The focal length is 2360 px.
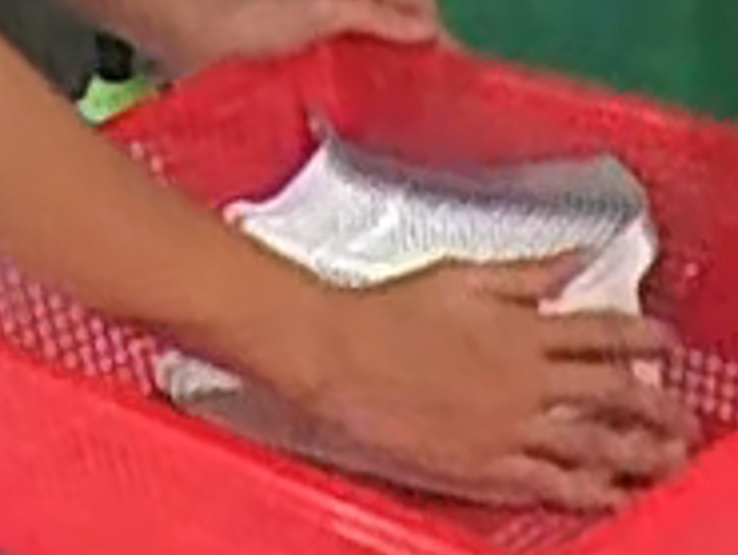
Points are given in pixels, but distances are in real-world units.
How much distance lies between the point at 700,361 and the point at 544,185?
10.3 cm

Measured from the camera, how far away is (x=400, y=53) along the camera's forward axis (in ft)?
3.40

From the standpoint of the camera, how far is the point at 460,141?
1035 millimetres

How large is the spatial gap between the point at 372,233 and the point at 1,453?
0.20 meters

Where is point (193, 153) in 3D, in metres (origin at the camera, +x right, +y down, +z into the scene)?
(-0.080, -0.056, 1.078)

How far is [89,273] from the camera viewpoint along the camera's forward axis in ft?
2.90

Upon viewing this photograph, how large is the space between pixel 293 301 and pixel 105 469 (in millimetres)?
126

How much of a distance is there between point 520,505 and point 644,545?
21.3 cm

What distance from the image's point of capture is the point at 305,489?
743mm

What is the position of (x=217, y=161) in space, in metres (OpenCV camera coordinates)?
(-0.070, -0.053, 1.087)

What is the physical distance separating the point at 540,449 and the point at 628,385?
0.151 feet

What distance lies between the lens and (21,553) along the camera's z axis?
0.91 metres

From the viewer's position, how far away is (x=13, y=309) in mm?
817

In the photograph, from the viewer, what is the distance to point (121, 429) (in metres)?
0.78

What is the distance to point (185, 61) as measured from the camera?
110.2cm

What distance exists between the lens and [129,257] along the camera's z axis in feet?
2.86

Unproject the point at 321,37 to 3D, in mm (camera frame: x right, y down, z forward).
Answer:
(-21, -105, 1045)
